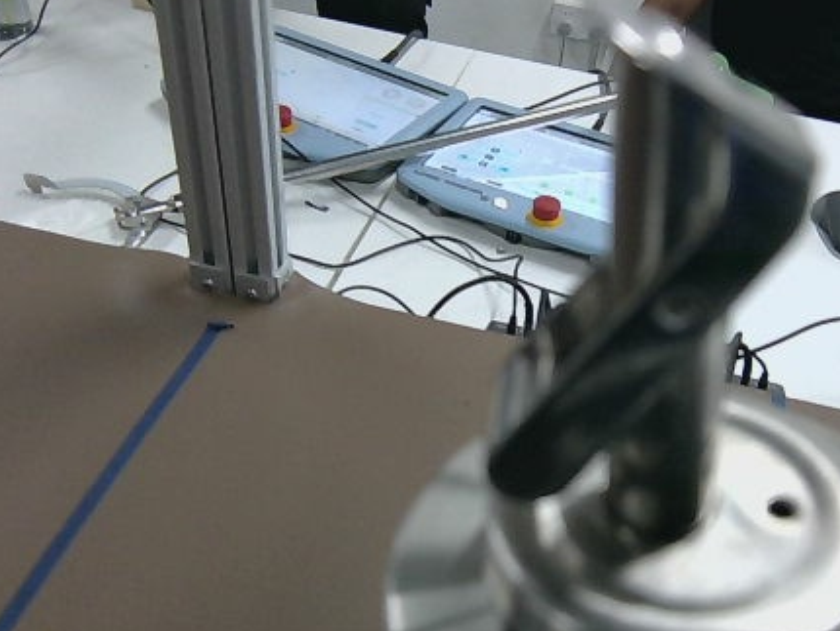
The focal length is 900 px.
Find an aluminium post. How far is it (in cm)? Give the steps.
Location: (221, 77)
Opposite edges: (166, 83), (272, 76)
Apparent size = √((272 − 166)² + (83 − 76)²) = 106 px
Actual size ≈ 6.5 cm
Distance from the camera = focal length × actual size / apparent size = 900 × 6.5 / 106 = 55.2 cm
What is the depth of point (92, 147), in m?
0.964
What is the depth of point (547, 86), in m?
1.203
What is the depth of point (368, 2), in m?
1.316
